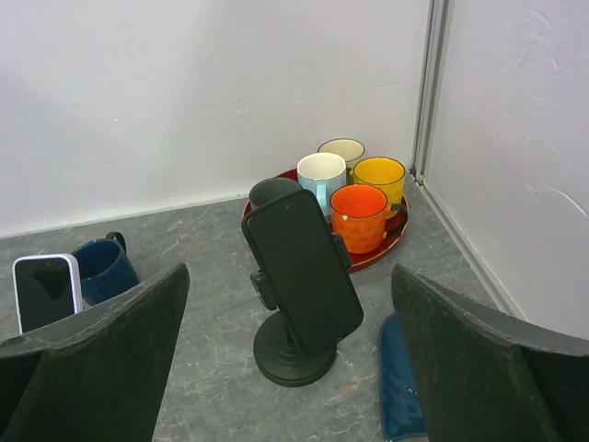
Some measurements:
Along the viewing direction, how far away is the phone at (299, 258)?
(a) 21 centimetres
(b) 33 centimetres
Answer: b
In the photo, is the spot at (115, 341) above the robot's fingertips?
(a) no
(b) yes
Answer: a
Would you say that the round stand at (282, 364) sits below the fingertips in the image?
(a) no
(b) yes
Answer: b
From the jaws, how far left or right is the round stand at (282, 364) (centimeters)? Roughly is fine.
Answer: Left 1 centimetre
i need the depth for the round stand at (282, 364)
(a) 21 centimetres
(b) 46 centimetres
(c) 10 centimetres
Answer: b
